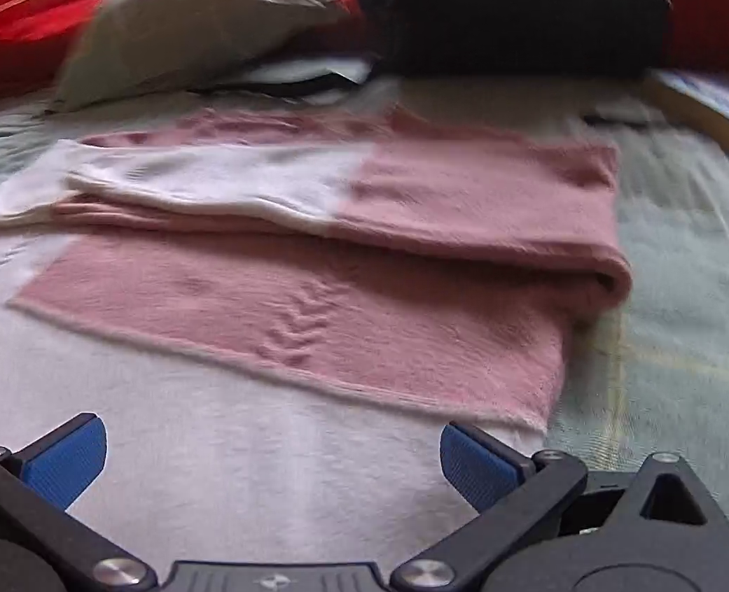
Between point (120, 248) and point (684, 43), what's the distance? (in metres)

0.717 m.

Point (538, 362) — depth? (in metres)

0.188 m.

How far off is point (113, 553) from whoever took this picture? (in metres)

0.057 m.

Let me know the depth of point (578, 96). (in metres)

0.467 m.

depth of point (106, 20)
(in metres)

0.617 m.

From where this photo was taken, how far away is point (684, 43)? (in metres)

0.548 m.

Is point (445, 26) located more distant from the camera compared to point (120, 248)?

Yes.

